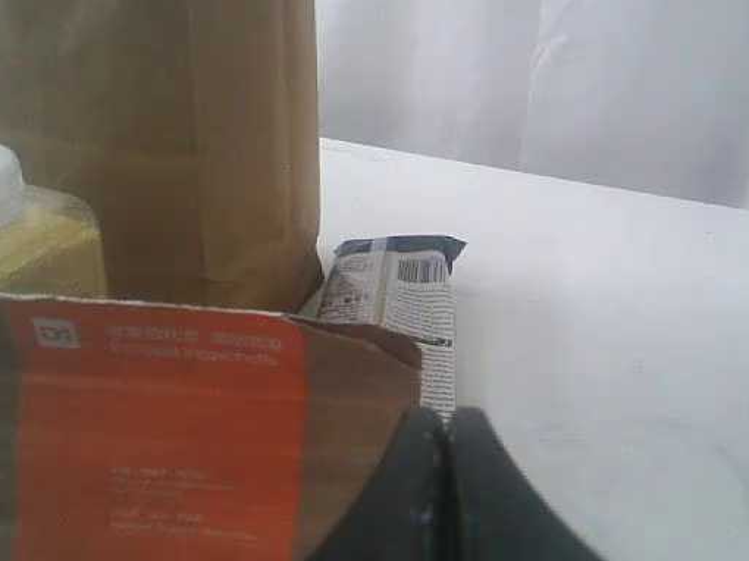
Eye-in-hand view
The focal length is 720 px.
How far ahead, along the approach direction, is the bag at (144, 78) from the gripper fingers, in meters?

0.220m

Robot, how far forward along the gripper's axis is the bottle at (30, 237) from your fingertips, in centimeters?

16.9cm

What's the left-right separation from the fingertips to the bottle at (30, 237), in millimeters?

155mm left

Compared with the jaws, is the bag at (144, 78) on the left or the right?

left

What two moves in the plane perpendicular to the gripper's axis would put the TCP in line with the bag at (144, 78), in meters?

0.121m left, then 0.042m up

